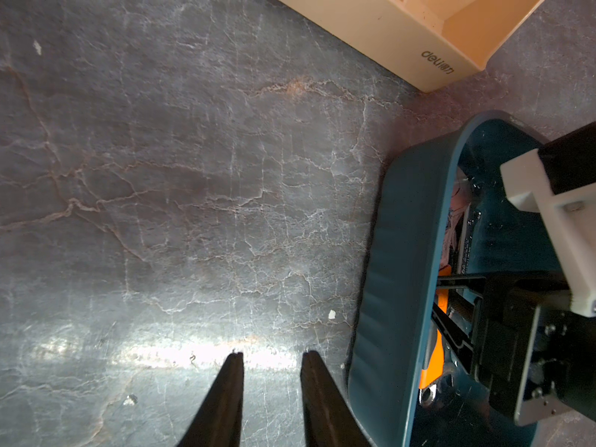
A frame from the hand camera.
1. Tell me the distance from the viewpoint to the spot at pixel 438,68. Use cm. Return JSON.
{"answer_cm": 19.8}
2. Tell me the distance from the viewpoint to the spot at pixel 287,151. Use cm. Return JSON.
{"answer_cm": 17.6}
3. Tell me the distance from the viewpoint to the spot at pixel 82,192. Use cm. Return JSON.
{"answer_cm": 12.2}
